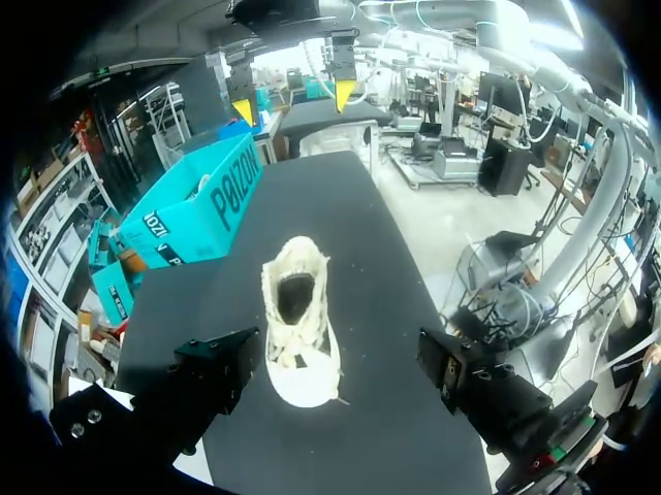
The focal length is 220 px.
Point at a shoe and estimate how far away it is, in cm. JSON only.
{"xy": [302, 351], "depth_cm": 21.9}
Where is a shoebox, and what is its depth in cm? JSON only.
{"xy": [184, 222], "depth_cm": 34.9}
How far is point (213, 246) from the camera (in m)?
0.412
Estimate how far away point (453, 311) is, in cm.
95.9
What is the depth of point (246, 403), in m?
0.243
